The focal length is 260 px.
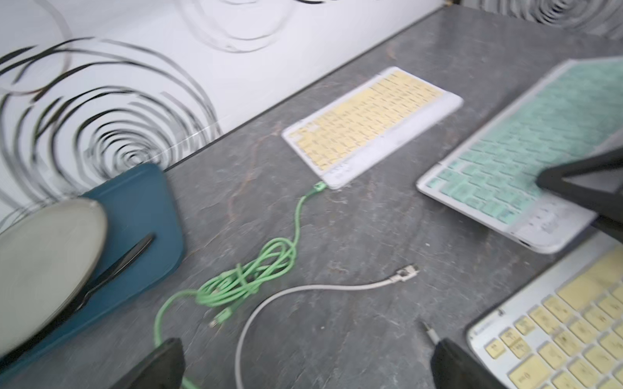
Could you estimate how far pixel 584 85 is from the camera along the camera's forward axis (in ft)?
0.95

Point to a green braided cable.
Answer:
(299, 220)

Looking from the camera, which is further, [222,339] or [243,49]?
[243,49]

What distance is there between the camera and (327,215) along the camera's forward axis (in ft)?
1.05

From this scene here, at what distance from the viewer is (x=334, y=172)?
0.35m

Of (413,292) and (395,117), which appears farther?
(395,117)

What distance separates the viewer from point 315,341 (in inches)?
9.48

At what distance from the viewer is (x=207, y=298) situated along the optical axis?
25.5 cm

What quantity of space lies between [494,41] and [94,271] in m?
0.71

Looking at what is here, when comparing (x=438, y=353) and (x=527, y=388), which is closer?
(x=438, y=353)

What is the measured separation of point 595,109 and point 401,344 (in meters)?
0.29

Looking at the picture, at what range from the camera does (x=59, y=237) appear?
0.35 metres

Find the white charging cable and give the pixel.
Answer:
[326, 287]

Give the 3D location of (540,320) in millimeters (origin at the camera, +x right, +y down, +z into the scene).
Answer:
(193, 100, 216)

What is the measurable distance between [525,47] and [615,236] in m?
0.39

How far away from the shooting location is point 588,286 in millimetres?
226

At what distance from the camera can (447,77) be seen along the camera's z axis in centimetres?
43.6

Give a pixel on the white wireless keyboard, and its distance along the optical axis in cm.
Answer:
(534, 135), 27.3 cm

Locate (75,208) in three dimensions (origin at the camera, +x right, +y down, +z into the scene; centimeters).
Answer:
(-34.2, 1.9, 37.1)

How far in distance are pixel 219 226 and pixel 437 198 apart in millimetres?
267
